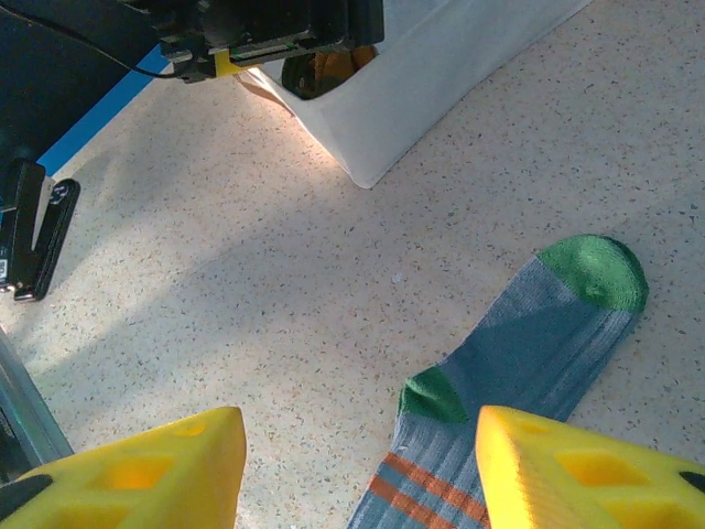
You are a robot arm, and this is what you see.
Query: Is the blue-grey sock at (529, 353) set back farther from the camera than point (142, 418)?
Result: No.
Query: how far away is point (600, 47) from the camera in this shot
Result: 388 millimeters.
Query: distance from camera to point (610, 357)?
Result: 274 millimeters.
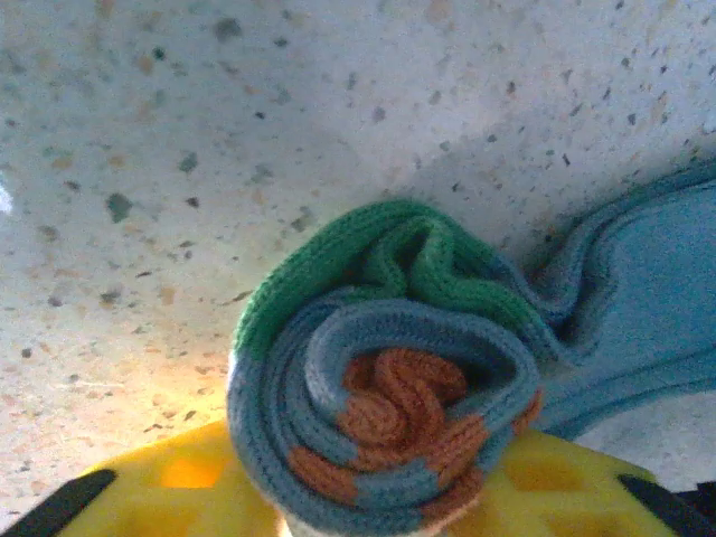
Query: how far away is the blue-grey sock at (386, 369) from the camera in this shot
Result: 67 millimeters.
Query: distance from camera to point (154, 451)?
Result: 70 millimeters.
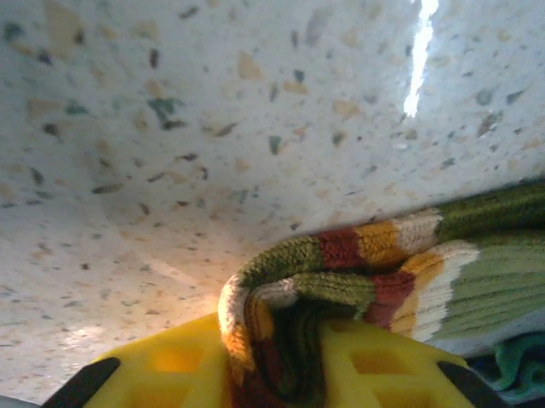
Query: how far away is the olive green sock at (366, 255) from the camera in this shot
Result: 76 millimeters.
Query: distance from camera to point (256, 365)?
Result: 66 millimeters.
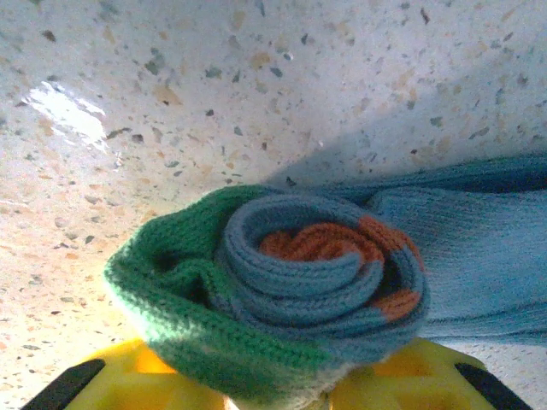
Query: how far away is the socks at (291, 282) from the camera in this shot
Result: 59 millimeters.
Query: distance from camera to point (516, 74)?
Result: 75 millimeters.
